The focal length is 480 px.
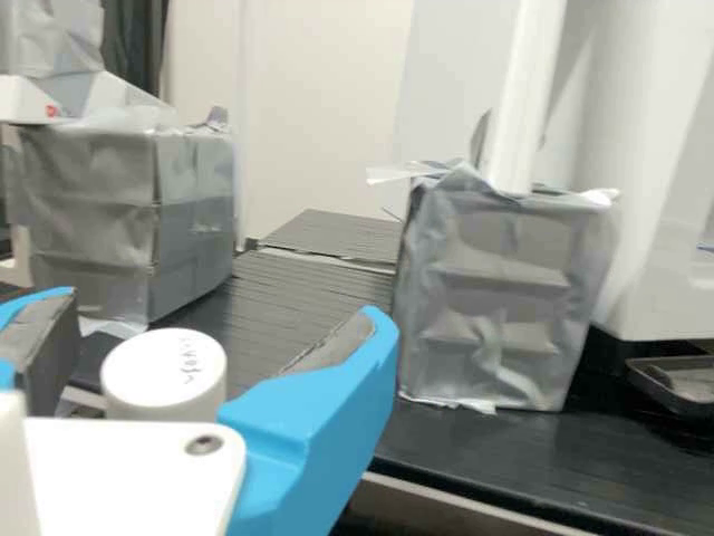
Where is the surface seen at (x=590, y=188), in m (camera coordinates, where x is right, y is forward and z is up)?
(0.129, 0.276, 0.045)

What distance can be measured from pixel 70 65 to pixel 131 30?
0.911m

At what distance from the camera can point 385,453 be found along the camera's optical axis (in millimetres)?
212

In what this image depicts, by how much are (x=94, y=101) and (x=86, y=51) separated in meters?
0.028

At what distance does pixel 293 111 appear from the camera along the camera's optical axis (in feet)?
3.470

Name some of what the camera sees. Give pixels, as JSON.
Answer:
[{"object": "round white cap", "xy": [163, 370]}]

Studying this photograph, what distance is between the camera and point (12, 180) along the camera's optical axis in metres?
0.299

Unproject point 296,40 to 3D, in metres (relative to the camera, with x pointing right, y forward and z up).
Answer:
(-0.136, 1.024, 0.475)

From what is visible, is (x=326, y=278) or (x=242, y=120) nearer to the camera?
(x=242, y=120)

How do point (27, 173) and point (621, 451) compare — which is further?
point (27, 173)

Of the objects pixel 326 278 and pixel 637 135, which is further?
pixel 326 278

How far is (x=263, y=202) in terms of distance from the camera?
44.28 inches

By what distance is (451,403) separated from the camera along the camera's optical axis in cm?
25.3

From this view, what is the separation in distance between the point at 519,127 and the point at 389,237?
397mm

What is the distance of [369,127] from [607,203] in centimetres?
85.2

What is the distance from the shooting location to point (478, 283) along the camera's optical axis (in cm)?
23.8

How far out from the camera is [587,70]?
11.06 inches

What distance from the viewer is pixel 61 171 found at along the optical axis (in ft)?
0.913
